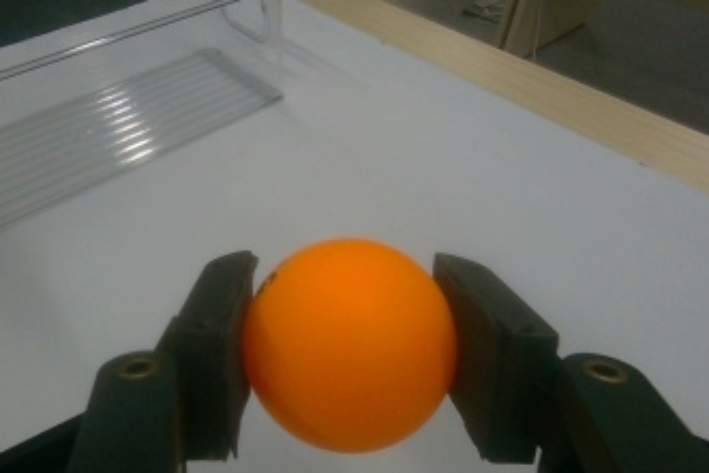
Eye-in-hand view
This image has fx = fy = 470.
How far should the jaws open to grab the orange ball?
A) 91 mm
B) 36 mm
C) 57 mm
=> B)
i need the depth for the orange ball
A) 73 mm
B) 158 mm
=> A)
